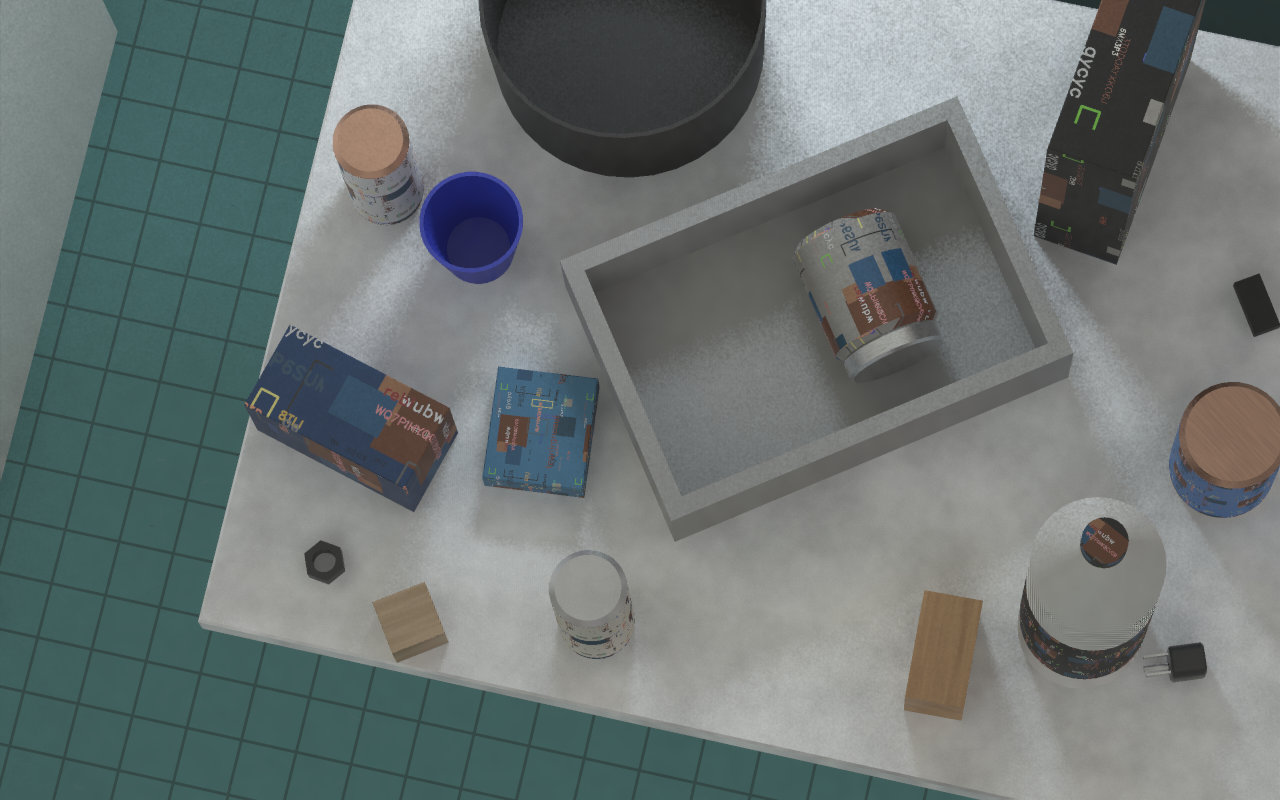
Of the two, the point at 68,330 and the block at pixel 410,622, which is closest to the camera? Tell me briefly. The block at pixel 410,622 is in front.
Find the distance between the block at pixel 410,622 and the point at 1018,237. (in meters) Tell me briefly. ~0.50 metres
Along the viewing direction, how far away is the box at pixel 541,432? (in meters) Tell me briefly. 3.45 metres or so.
Can you estimate how far the box at pixel 541,432 is from the jar at pixel 869,294? (in meters) Tell me briefly. That's roughly 0.25 metres.
